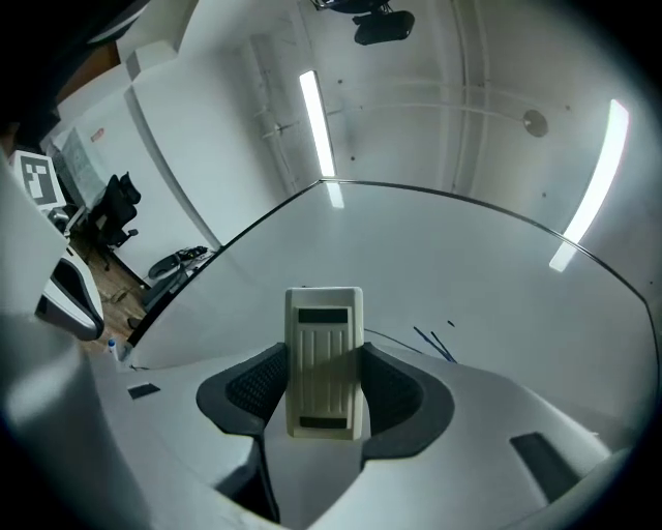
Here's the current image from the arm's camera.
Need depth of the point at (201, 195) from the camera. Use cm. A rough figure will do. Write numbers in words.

One hundred seventy-five centimetres

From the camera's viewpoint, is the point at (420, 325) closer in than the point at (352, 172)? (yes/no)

Yes

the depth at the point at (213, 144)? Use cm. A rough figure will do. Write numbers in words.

One hundred fifty-nine centimetres

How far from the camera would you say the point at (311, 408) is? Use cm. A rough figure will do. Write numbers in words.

Eight centimetres

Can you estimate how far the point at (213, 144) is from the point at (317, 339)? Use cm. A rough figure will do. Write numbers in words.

Two hundred eighty-five centimetres

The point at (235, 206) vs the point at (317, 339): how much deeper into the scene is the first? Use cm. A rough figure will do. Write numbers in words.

Two hundred twelve centimetres

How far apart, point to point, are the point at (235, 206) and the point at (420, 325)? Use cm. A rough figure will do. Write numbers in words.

Two hundred eighty-three centimetres

